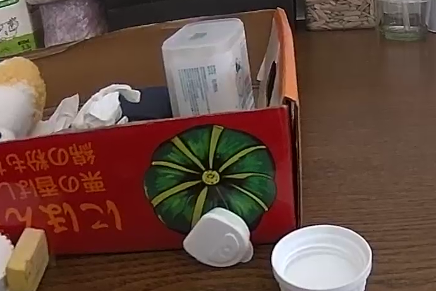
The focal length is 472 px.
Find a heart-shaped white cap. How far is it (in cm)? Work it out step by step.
Location: (218, 242)
Endpoints: (197, 222), (249, 261)
Size in the image = √((249 − 197)² + (261 − 222)²) = 65 px
True size ≈ 3.0 cm
Distance = focal length × true size ÷ size in the image = 472 × 3.0 ÷ 65 = 21.8 cm
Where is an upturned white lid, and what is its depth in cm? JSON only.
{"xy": [322, 269], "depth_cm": 19.0}
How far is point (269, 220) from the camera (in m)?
0.21
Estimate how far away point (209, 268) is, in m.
0.21
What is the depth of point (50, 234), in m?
0.21
